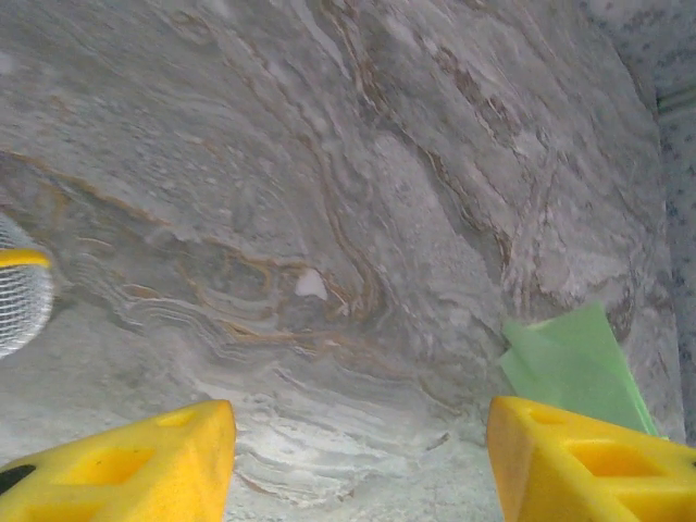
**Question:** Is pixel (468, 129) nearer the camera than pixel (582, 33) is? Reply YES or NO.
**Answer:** YES

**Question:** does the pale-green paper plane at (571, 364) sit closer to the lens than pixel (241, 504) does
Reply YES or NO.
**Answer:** NO

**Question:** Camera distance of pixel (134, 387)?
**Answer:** Its depth is about 19.6 centimeters.

